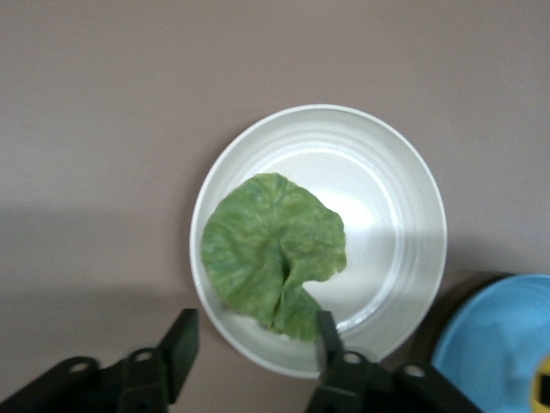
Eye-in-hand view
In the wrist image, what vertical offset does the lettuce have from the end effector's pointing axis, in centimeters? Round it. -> up by 3 cm
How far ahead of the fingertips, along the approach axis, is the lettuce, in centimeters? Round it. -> 8 cm
